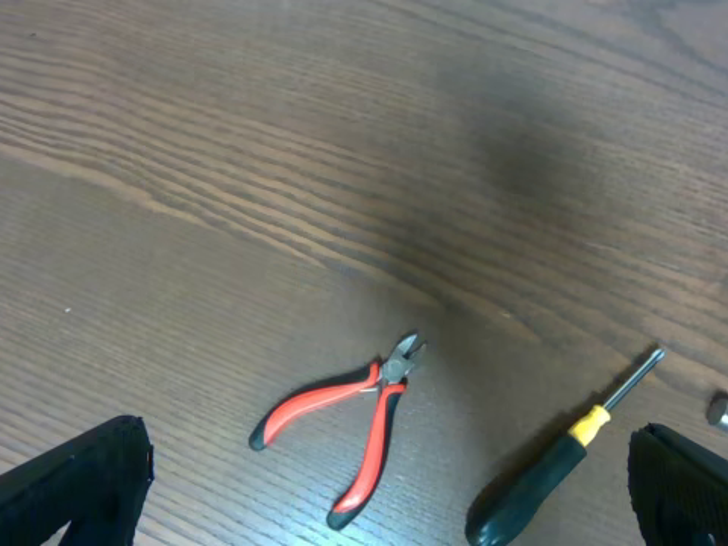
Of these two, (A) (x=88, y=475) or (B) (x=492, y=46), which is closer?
(A) (x=88, y=475)

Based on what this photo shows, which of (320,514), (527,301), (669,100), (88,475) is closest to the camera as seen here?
(88,475)

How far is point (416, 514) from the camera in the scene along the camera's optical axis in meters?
0.26

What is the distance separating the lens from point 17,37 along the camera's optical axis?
372mm

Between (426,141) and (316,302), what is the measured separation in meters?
0.13

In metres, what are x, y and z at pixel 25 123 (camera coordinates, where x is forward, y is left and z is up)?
(0.351, 0.234, 0.103)

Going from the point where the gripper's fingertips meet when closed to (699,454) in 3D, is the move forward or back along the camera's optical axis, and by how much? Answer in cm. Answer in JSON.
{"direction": "back", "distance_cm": 1.9}

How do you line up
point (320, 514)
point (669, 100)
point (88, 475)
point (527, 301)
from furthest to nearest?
1. point (669, 100)
2. point (527, 301)
3. point (320, 514)
4. point (88, 475)

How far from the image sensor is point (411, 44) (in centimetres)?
34.4

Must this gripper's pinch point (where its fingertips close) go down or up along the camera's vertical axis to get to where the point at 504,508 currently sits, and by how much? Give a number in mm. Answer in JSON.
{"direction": "down", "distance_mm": 88}

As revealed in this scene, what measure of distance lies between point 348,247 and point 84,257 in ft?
0.55

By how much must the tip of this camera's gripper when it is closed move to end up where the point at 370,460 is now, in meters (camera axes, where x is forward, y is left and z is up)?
(0.170, 0.001, -0.067)

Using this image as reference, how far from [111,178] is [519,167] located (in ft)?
0.88

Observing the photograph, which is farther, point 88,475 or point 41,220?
point 41,220

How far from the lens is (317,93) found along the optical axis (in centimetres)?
33.9

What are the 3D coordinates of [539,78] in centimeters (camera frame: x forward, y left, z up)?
(32.9, -12.0, 13.3)

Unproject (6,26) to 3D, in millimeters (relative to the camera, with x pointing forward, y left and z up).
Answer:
(376, 263, 182)

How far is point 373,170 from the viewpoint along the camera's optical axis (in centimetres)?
32.0

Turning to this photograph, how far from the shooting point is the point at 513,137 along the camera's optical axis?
0.32 meters

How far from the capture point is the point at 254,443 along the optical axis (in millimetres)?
278

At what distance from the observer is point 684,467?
0.07 meters

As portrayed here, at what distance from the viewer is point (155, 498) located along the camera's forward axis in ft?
0.91

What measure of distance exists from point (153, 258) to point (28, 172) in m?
0.11

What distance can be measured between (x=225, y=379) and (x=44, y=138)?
213 millimetres

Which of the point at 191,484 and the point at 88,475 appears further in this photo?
the point at 191,484

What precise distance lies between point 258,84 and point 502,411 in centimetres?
26.8

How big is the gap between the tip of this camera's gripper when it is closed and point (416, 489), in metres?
0.19
